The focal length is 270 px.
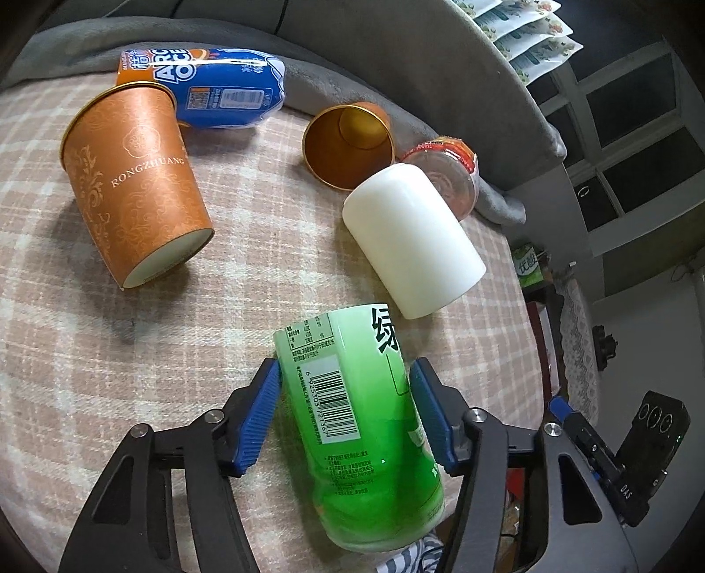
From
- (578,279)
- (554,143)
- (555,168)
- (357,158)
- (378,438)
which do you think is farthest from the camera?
(578,279)

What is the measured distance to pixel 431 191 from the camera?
0.171 metres

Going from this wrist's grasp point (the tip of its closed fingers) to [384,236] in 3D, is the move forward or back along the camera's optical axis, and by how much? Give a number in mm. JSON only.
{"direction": "forward", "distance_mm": 41}

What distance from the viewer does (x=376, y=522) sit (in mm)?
83

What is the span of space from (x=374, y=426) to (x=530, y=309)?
77.0 centimetres

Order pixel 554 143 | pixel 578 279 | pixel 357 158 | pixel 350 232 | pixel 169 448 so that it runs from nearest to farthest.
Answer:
1. pixel 169 448
2. pixel 350 232
3. pixel 357 158
4. pixel 554 143
5. pixel 578 279

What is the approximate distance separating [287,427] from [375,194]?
0.490 ft

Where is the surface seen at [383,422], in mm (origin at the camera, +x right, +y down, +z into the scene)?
(14, 52, 100)

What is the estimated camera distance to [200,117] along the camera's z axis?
0.130 m

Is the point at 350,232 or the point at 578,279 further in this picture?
the point at 578,279

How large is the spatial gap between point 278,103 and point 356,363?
0.181 metres

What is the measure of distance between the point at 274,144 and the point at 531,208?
0.570 metres

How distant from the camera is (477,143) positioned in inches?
13.21

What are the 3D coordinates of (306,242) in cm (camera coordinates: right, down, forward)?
(-2.9, -3.5, 18.5)

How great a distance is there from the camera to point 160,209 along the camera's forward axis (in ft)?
0.269

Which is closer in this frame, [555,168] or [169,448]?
[169,448]

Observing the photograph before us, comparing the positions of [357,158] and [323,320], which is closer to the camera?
[323,320]

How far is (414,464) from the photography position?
9.8cm

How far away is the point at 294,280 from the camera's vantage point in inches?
6.69

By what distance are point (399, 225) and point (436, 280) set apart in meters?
0.042

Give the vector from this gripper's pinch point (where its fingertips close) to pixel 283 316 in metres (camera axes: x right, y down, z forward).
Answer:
(-0.038, -0.021, 0.027)

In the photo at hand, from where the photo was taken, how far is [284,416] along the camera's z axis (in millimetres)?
136

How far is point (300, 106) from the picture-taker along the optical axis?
0.720ft

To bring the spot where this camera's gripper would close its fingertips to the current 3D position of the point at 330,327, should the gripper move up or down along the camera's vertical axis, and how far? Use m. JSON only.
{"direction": "up", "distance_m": 0.021}

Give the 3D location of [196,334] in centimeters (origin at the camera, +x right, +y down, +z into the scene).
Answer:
(-7.8, 2.1, 12.3)

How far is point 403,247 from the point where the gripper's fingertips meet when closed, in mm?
82

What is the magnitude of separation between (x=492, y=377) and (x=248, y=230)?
289mm
